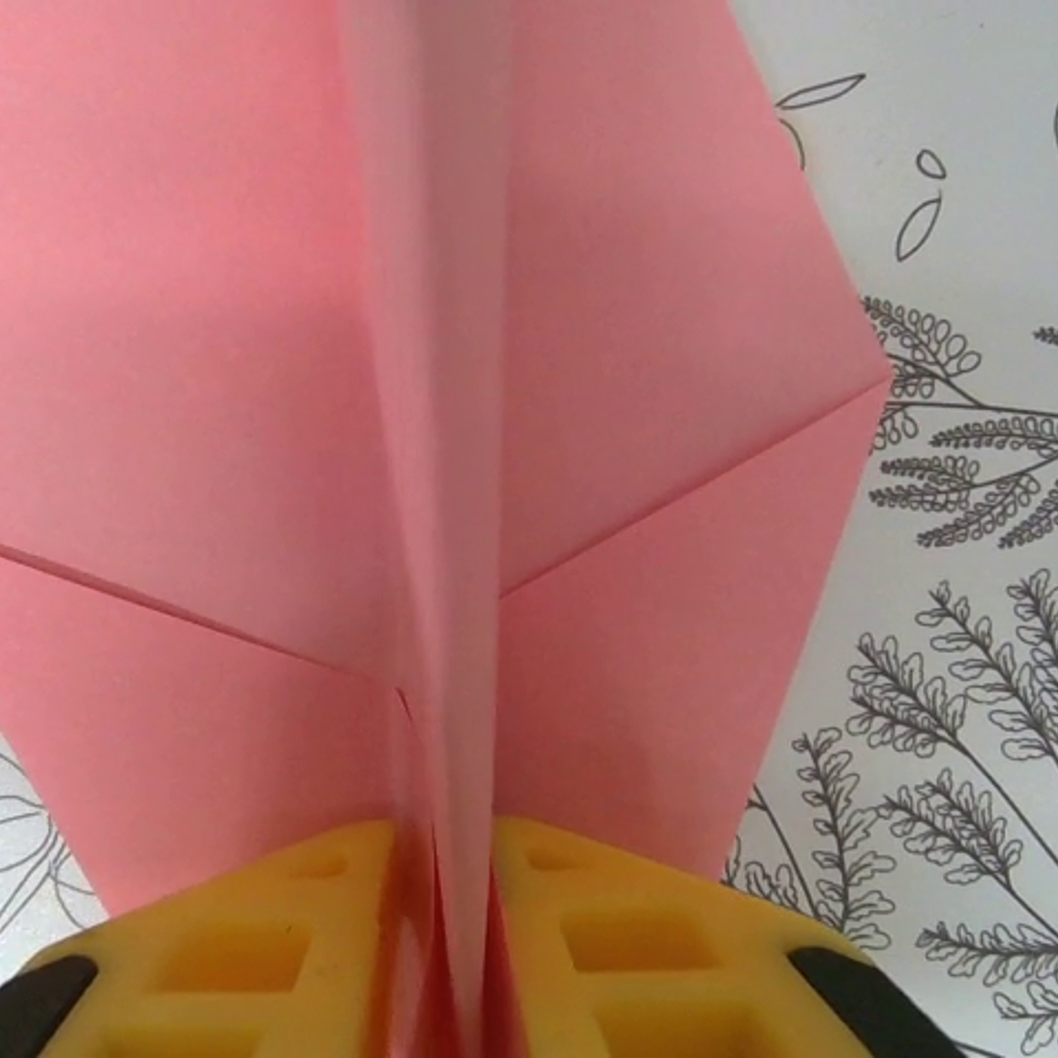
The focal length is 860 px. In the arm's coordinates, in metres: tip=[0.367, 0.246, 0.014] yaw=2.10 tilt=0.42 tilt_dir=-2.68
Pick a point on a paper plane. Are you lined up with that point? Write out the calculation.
Paper plane: pixel (157, 422)
Where the gripper would land: (436, 856)
Gap right in the picture ≈ -0.028 m
Gap up in the picture ≈ 0.047 m
Picture right, in the arm's axes = (cos(yaw), sin(yaw)) = (cos(2.10), sin(2.10)) = (-0.505, 0.863)
Picture up, in the arm's axes = (-sin(yaw), cos(yaw)) = (-0.863, -0.505)
Move = gap right * picture right + gap up * picture up = -0.028 * (-0.505, 0.863) + 0.047 * (-0.863, -0.505) = (-0.026, -0.048) m
Goal = tip + move = (0.367, 0.246) + (-0.026, -0.048) = (0.341, 0.198) m
Length of the move = sqrt((-0.026)^2 + (-0.048)^2) = 0.055 m
Lined up (within 0.02 m)? 0.055 >= 0.02, so no
